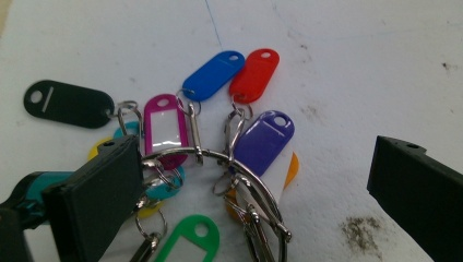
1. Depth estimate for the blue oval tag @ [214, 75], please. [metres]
0.147 metres
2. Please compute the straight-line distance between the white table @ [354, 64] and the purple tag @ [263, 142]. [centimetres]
10.2 centimetres
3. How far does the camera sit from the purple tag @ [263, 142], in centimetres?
12.5 centimetres
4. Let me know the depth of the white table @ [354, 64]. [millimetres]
172 millimetres
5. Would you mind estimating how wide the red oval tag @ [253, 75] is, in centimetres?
1.9 centimetres
